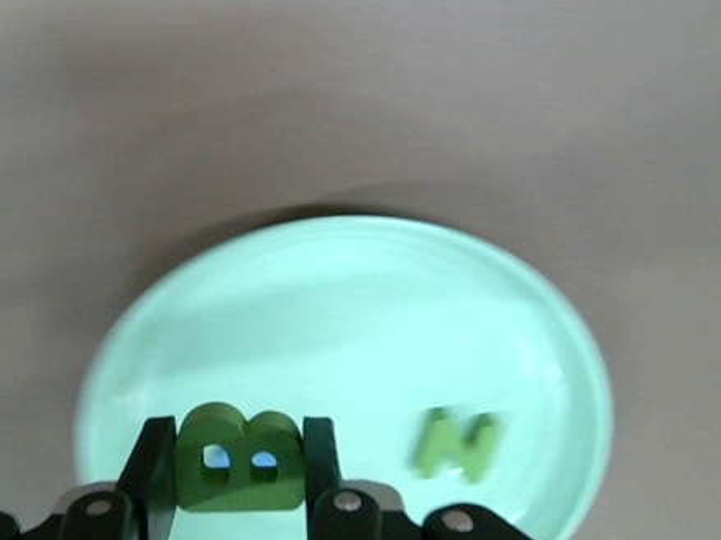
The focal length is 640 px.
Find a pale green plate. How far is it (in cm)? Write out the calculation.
Pixel: (365, 322)
Edges: (112, 331), (610, 403)
Apparent span = √((610 - 112)² + (403 - 331)²) = 503 px
Actual span ≈ 18.2 cm
Depth = focal length · actual span / apparent span = 640 · 18.2 / 503 = 23.2 cm
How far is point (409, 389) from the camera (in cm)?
25.6
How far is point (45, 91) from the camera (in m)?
0.217
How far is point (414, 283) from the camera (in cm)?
23.9
